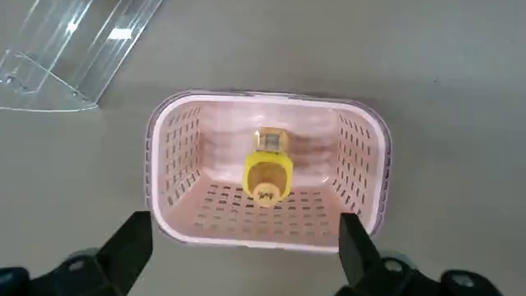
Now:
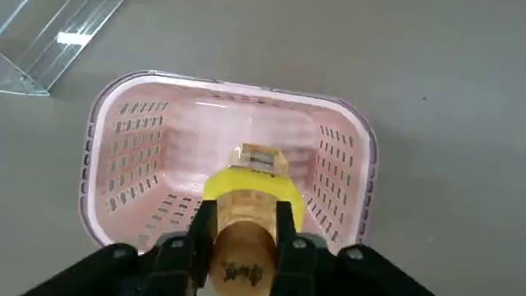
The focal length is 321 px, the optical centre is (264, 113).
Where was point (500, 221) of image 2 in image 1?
[510, 187]
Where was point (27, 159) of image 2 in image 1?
[87, 162]
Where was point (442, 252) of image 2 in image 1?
[456, 217]
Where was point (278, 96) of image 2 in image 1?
[302, 103]
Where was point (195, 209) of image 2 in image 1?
[235, 196]
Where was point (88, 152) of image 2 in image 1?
[148, 162]
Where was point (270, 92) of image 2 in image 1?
[296, 100]
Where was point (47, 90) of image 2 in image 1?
[95, 102]
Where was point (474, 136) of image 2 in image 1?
[484, 112]
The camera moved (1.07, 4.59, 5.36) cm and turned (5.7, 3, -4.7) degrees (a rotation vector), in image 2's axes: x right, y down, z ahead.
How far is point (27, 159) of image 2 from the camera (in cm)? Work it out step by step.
Same point in image 1: (87, 162)
Lens distortion: small
Without the rotation = (87, 162) rotated by (-5.7, -3, 4.7) degrees = (56, 181)
Parallax in x = 56 - 27 = 29 px
Pixels from centre = 56 - 264 = -208 px
Depth = (focal length * move right - pixels from centre * move ahead) / parallax = (321 * 1.07 - (-208) * 5.36) / 29 = (343.47 - (-1114.88)) / 29 = 1458.35 / 29 = 50.3 cm
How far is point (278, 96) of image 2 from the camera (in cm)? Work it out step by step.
Same point in image 1: (302, 103)
Lens distortion: small
Without the rotation = (302, 103) rotated by (-5.7, -3, 4.7) degrees = (284, 137)
Parallax in y = 137 - 96 = 41 px
Pixels from centre = 137 - 113 = 24 px
Depth = (focal length * move down - pixels from centre * move ahead) / parallax = (321 * 4.59 - 24 * 5.36) / 41 = (1473.39 - 128.64) / 41 = 1344.75 / 41 = 32.8 cm
